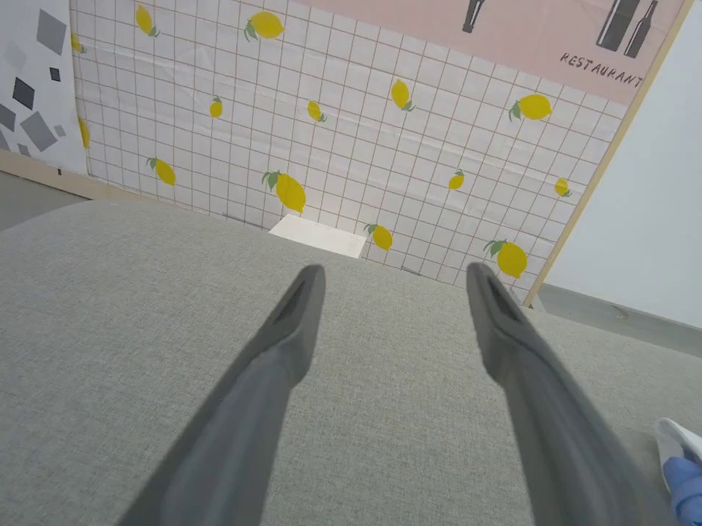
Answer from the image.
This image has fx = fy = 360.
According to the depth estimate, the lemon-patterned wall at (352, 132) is 84.0 centimetres from the camera.
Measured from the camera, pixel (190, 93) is 87.5 centimetres away.
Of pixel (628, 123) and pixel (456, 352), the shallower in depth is pixel (456, 352).
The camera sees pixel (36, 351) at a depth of 24.6 centimetres.
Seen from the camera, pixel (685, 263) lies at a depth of 100.1 centimetres.
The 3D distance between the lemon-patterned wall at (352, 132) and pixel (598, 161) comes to 56.4 centimetres.
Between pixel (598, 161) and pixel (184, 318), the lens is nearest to pixel (184, 318).
